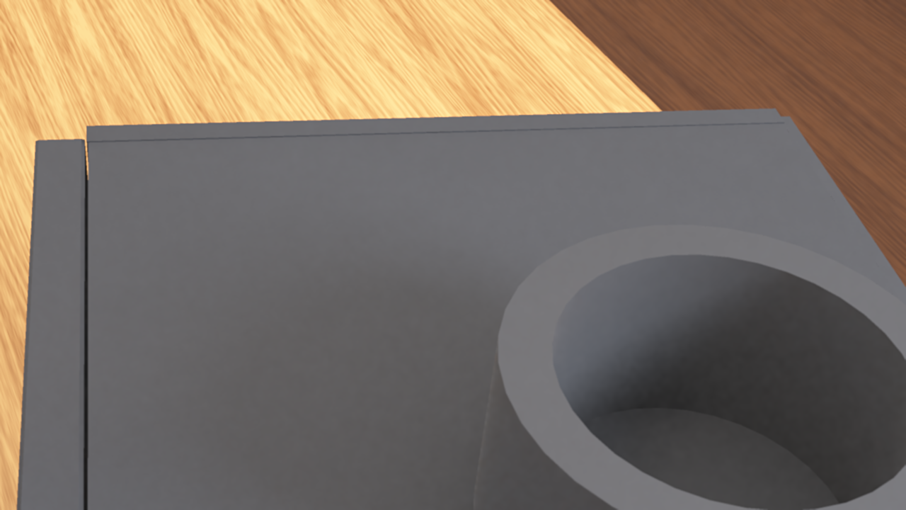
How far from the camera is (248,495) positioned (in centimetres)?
31.8

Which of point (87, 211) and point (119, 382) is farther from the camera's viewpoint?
point (87, 211)

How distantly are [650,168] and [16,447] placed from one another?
262 mm

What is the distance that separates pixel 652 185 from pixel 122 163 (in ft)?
0.509

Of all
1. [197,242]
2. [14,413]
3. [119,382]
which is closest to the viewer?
[119,382]

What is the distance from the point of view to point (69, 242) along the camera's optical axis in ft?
1.251

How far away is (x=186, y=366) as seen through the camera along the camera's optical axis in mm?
348

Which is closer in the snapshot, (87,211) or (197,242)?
(197,242)

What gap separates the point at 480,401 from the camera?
0.348m

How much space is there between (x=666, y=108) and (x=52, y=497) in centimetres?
211.8

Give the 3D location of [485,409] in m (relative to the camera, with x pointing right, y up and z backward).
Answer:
(0.008, -0.037, -0.347)

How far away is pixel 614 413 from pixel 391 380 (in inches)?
2.16

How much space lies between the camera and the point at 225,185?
1.338 ft

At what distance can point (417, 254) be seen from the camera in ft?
1.285

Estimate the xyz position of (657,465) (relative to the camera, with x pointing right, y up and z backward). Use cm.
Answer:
(4.8, -4.9, -33.7)

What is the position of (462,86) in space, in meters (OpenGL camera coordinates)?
(0.005, 0.090, -0.767)

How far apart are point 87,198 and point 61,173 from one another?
0.015 m

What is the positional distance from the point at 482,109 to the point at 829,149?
167.2 centimetres

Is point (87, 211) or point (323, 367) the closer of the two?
point (323, 367)

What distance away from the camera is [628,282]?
1.058 feet

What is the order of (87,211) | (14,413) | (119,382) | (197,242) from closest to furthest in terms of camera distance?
(119,382)
(197,242)
(87,211)
(14,413)

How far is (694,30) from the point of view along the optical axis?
8.477 feet

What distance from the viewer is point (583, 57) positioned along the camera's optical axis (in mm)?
804
